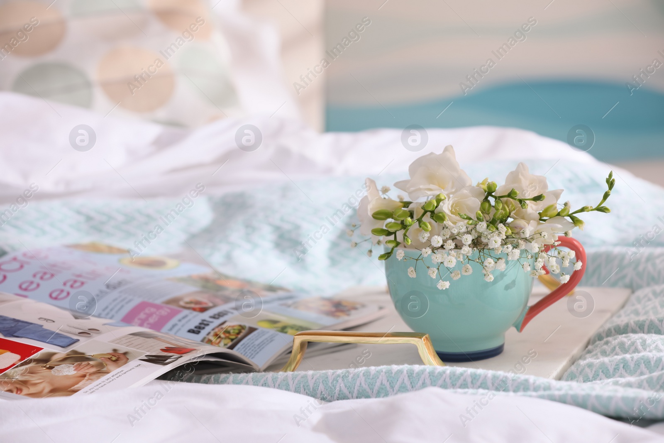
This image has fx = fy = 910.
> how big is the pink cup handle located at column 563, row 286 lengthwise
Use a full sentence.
Lengthwise, the pink cup handle located at column 563, row 286 comes in at around 8.0 cm.
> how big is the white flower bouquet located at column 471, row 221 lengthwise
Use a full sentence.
Lengthwise, the white flower bouquet located at column 471, row 221 comes in at around 18.1 cm.
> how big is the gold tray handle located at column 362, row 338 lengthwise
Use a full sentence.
Lengthwise, the gold tray handle located at column 362, row 338 comes in at around 10.2 cm.
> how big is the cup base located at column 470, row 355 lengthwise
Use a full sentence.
Lengthwise, the cup base located at column 470, row 355 comes in at around 4.7 cm.
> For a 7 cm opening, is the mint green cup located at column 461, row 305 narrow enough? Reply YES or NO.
NO.
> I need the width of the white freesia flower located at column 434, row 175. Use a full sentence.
From the image, the width of the white freesia flower located at column 434, row 175 is estimated at 4.9 cm.
